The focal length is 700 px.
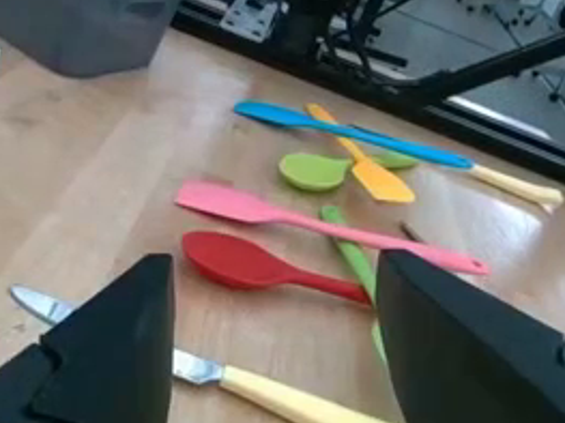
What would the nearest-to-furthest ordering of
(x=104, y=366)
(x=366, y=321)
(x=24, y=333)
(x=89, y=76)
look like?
(x=104, y=366) < (x=24, y=333) < (x=366, y=321) < (x=89, y=76)

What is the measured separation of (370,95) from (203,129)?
10.27 inches

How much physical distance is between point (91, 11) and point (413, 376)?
0.45m

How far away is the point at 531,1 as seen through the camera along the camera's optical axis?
4.86m

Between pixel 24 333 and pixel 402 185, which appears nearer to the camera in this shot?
pixel 24 333

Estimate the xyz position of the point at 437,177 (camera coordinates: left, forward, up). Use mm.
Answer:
(-138, 651, 32)

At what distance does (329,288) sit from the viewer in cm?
41.1

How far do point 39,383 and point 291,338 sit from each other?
0.31m

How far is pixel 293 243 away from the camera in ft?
1.49

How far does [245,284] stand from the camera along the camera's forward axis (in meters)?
0.38

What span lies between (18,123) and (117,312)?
39.7 centimetres

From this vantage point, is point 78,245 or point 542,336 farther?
point 78,245

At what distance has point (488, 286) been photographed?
20.18 inches

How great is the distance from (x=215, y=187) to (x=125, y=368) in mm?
400

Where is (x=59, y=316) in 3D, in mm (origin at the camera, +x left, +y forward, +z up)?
(103, 317, -49)

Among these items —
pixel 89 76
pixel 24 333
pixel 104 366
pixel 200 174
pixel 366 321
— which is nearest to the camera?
pixel 104 366

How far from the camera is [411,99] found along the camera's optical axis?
0.75 meters

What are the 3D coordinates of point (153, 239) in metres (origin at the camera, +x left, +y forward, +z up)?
(0.075, 0.398, -0.016)

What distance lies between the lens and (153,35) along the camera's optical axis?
55.7cm

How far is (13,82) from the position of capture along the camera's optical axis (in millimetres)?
485

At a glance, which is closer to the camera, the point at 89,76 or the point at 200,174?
the point at 200,174

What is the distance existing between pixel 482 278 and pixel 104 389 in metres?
0.48

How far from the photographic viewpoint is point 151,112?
53.3cm
